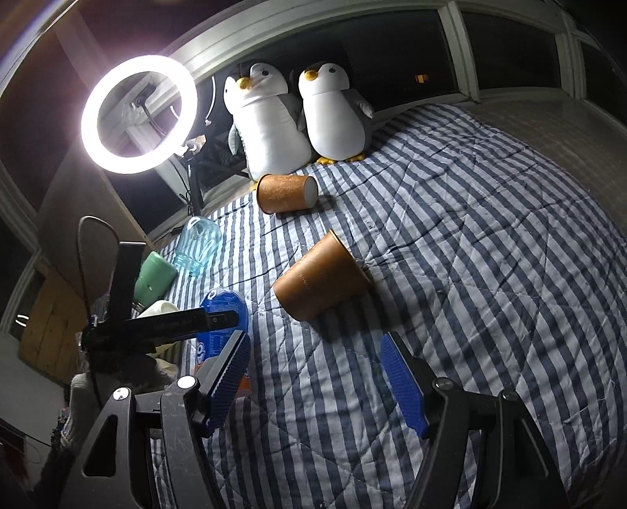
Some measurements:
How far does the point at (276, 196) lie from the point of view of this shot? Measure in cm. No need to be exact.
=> 37 cm
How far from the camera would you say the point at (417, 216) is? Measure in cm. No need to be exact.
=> 28 cm
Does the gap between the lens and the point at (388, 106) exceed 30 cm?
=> yes
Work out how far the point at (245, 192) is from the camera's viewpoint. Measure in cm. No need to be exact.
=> 58 cm
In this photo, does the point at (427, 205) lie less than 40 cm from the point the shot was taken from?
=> yes
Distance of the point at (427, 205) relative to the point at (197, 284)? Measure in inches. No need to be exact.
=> 16 in
